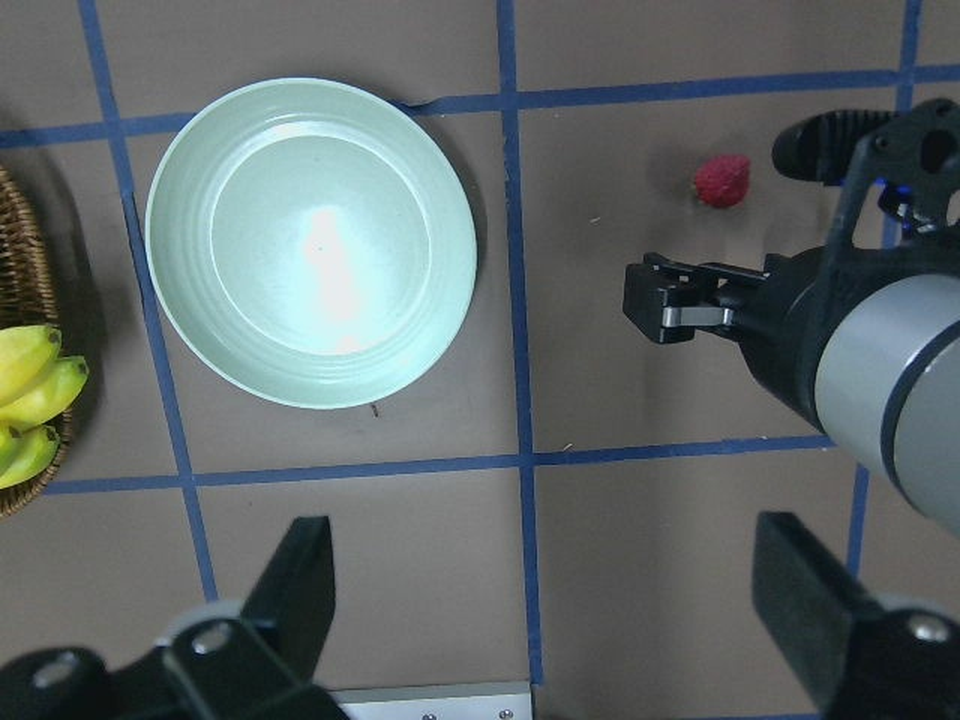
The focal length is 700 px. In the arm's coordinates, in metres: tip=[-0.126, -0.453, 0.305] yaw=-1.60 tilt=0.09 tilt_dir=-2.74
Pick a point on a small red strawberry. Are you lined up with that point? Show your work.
Small red strawberry: at (722, 180)
Where the gripper would land: (502, 284)
Error right in the picture: about 0.129 m
Error up in the picture: about 0.063 m
Picture right, in the arm's axes = (cos(yaw), sin(yaw)) = (cos(-1.60), sin(-1.60)) = (-0.029, -1.000)
Picture up, in the arm's axes = (-sin(yaw), cos(yaw)) = (1.000, -0.029)
Move = error right * picture right + error up * picture up = 0.129 * (-0.029, -1.000) + 0.063 * (1.000, -0.029) = (0.059, -0.131) m
Target = tip + move = (-0.126, -0.453) + (0.059, -0.131) = (-0.067, -0.584) m
Length of the move = sqrt(0.059^2 + (-0.131)^2) = 0.144 m
Lined up (within 0.02 m)? 0.144 >= 0.02, so no
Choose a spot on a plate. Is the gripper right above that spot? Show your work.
Plate: at (311, 239)
Where the gripper would land: (502, 284)
Error right in the picture: about -0.118 m
Error up in the picture: about 0.033 m
Picture right, in the arm's axes = (cos(yaw), sin(yaw)) = (cos(-1.60), sin(-1.60)) = (-0.029, -1.000)
Picture up, in the arm's axes = (-sin(yaw), cos(yaw)) = (1.000, -0.029)
Move = error right * picture right + error up * picture up = -0.118 * (-0.029, -1.000) + 0.033 * (1.000, -0.029) = (0.036, 0.117) m
Target = tip + move = (-0.126, -0.453) + (0.036, 0.117) = (-0.090, -0.336) m
Length of the move = sqrt(0.036^2 + 0.117^2) = 0.122 m
Lined up (within 0.02 m)? 0.122 >= 0.02, so no
